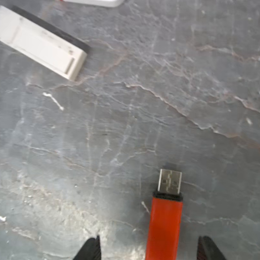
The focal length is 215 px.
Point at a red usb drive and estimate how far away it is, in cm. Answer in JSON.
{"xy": [163, 235], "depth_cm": 11.9}
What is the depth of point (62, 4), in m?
0.13
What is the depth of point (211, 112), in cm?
12.5
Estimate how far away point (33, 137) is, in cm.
13.1
